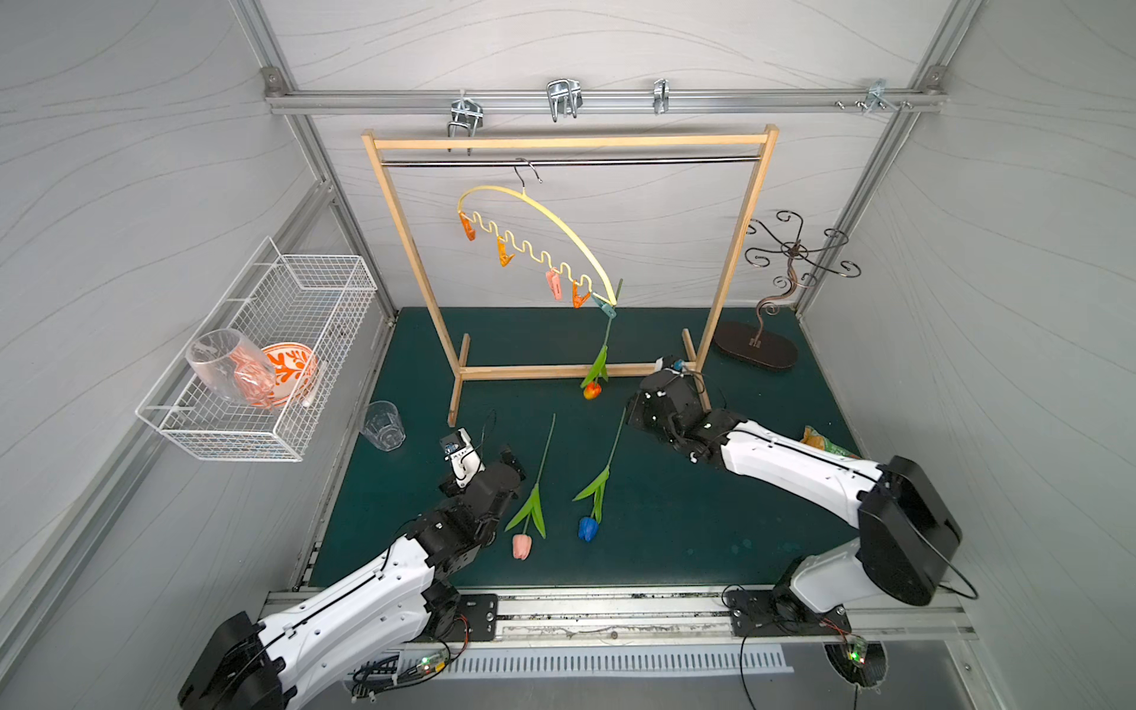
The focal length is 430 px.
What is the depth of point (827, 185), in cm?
99.6
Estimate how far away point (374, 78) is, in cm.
81.7
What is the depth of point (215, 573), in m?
0.665
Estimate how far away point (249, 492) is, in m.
0.734
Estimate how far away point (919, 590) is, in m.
0.434
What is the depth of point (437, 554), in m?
0.569
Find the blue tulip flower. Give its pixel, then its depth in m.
(589, 526), 0.825 m
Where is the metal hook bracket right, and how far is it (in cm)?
(875, 96), 78.6 cm
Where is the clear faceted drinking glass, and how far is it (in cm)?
(384, 428), 98.4 cm
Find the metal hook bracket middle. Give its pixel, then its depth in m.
(564, 94), 0.785 m
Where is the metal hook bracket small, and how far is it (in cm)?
(660, 98), 80.8 cm
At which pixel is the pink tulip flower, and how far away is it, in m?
(522, 544), 0.809 m
